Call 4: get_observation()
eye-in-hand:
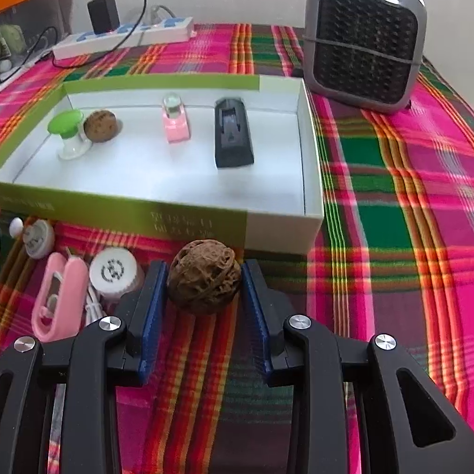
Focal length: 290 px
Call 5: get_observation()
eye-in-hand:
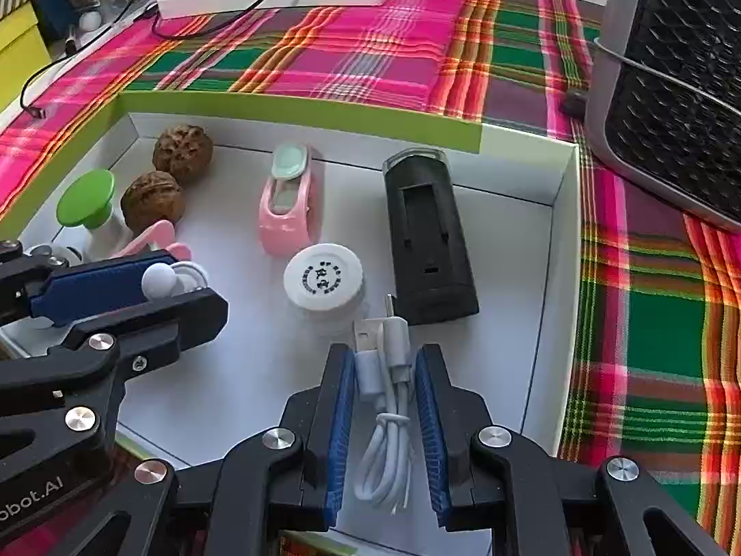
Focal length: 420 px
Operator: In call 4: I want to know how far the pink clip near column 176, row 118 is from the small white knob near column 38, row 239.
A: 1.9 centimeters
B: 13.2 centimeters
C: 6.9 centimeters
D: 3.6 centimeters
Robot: B: 13.2 centimeters
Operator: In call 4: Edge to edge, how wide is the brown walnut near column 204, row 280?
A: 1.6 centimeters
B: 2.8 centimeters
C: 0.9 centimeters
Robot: B: 2.8 centimeters
